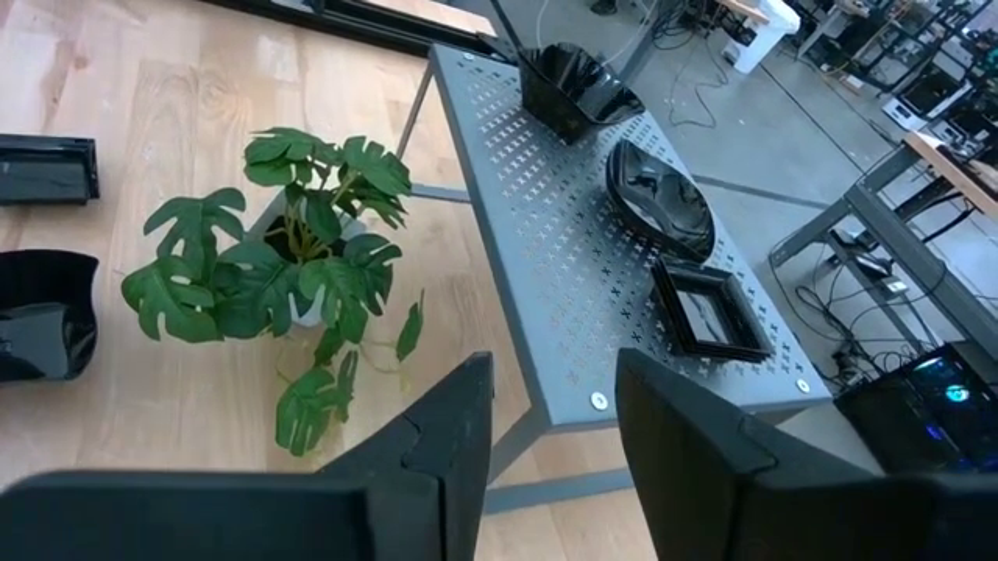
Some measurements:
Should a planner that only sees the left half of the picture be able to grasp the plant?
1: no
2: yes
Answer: 2: yes
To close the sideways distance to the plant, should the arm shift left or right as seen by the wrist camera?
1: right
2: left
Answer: 2: left
